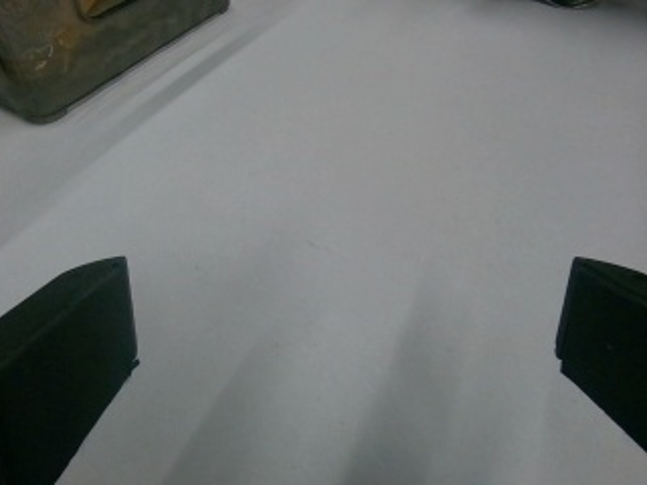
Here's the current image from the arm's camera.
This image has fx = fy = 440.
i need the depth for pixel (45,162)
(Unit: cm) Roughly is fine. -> It's roughly 17 centimetres from the lens.
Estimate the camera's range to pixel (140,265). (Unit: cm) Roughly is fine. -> It's roughly 15 centimetres from the lens.
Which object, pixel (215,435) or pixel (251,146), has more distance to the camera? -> Pixel (251,146) is deeper.
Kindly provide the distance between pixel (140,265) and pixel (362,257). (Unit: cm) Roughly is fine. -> I'd say 8 centimetres.
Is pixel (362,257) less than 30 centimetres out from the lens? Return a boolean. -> true
